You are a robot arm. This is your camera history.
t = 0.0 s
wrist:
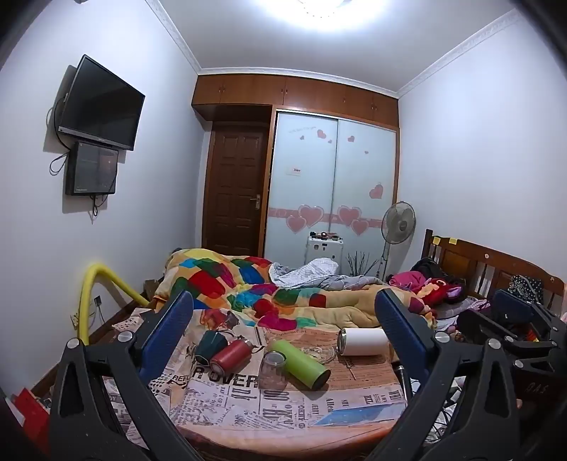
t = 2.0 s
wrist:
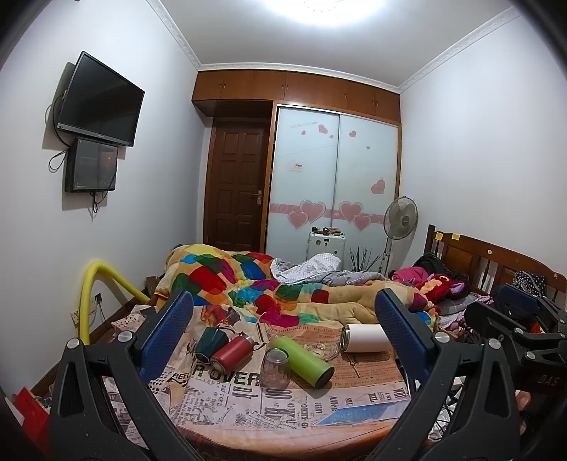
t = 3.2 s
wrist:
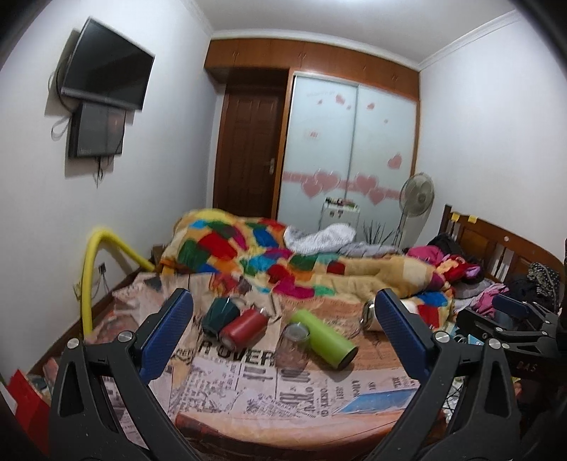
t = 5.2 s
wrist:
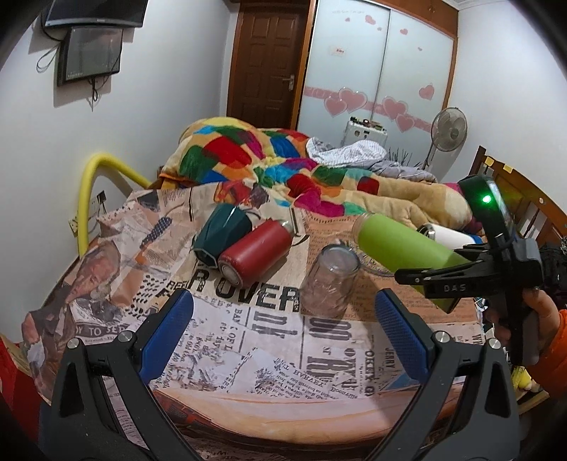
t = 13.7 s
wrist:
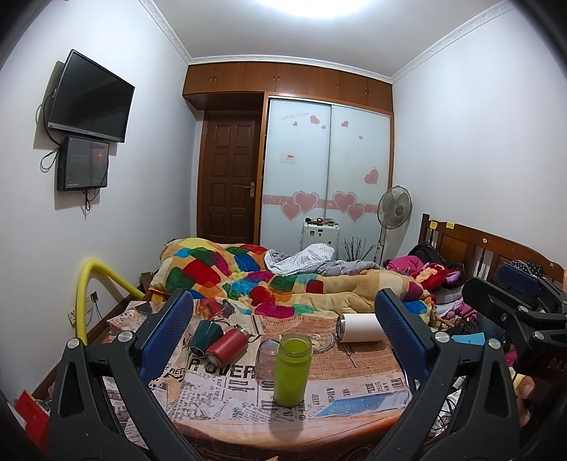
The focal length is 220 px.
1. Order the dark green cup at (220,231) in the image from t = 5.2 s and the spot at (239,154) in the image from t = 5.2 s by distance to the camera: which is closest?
Pretty sure it's the dark green cup at (220,231) in the image from t = 5.2 s.
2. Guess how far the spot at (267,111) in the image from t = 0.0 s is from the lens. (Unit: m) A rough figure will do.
I'd estimate 2.4 m.
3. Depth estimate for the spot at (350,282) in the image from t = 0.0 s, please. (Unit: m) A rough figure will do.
Depth: 1.1 m.
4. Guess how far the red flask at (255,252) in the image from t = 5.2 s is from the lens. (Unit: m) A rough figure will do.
Roughly 0.3 m from the viewpoint.
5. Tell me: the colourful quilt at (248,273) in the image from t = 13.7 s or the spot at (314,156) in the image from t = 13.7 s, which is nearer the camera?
The colourful quilt at (248,273) in the image from t = 13.7 s, it seems.
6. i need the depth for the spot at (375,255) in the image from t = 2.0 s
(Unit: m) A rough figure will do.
About 2.4 m.
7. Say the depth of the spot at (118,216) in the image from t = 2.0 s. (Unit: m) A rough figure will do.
I'd say 1.2 m.
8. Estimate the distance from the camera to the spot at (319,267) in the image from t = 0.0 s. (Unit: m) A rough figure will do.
About 1.3 m.
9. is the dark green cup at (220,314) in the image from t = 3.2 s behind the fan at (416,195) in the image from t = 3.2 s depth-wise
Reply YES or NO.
NO
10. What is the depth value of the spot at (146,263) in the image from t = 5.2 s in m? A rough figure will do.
0.4 m or so.
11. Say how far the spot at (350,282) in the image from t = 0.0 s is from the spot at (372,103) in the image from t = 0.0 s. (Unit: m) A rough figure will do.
I'd say 2.3 m.
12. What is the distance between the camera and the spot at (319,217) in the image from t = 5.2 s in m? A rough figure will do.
I'd say 0.6 m.
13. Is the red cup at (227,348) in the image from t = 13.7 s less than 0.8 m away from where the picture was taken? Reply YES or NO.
YES
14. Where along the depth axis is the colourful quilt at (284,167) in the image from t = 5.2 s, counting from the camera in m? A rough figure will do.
About 0.8 m.
